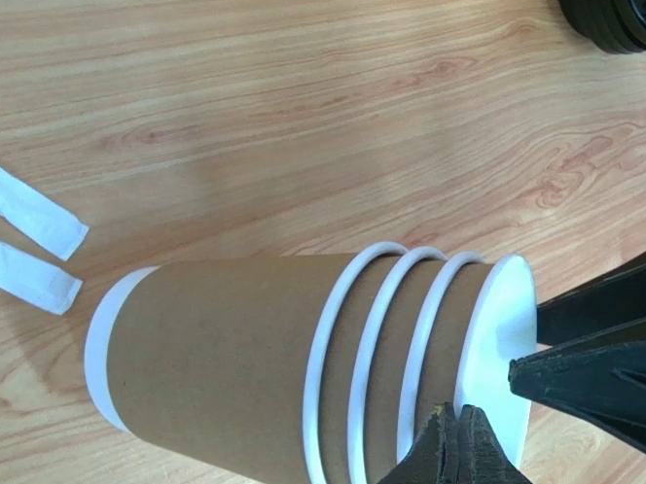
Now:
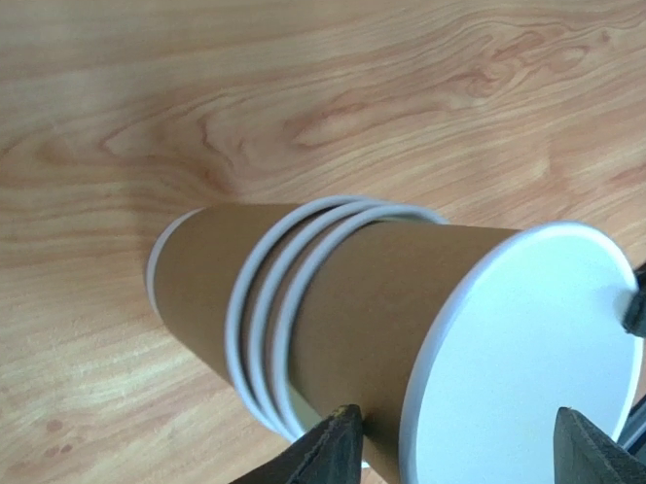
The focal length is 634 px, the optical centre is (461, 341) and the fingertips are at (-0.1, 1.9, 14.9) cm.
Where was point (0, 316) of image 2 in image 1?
[104, 479]
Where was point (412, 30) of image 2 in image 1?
[481, 157]
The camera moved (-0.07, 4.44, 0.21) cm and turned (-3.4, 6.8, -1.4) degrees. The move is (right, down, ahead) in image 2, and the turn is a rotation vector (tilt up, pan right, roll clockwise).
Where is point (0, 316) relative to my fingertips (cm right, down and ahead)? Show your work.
Match in image 1: (104, 479)
Lens distortion: small
With the camera's turn undone = (104, 479) rotated by (3.4, -6.8, 1.4) degrees = (-1, 439)
Shift in y = 439 − 316 = 123 px
Pixels from centre = 439 − 341 = 98 px
Depth = (focal length × move down − pixels from centre × move ahead) ÷ shift = (634 × 4.44 − 98 × 0.21) ÷ 123 = (2814.96 − 20.58) ÷ 123 = 2794.38 ÷ 123 = 22.7 cm
Right of the camera ≈ -16.7 cm
Down from the camera ≈ -0.9 cm
Offset = (right, down, depth) − fingertips = (-16.7, -0.9, 22.7) − (-0.1, 1.9, 14.9) = (-16.6, -2.8, 7.8) cm
Between the fingers? no
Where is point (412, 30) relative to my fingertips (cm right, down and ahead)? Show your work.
Match in image 1: (481, 157)
Lens distortion: small
With the camera's turn undone = (481, 157) rotated by (3.4, -6.8, 1.4) degrees = (410, 114)
Shift in y = 114 − 30 = 84 px
Pixels from centre = 114 − 341 = -227 px
Depth = (focal length × move down − pixels from centre × move ahead) ÷ shift = (634 × 4.44 − (-227) × 0.21) ÷ 84 = (2814.96 − (-47.67)) ÷ 84 = 2862.63 ÷ 84 = 34.1 cm
Right of the camera = (x − centre x) × depth ÷ focal length = (412 − 461) × 34.1 ÷ 634 = -2.6 cm
Down from the camera = (y − centre y) × depth ÷ focal length = (30 − 341) × 34.1 ÷ 634 = -16.7 cm
Offset = (right, down, depth) − fingertips = (-2.6, -16.7, 34.1) − (-0.1, 1.9, 14.9) = (-2.5, -18.6, 19.2) cm
Between the fingers? no
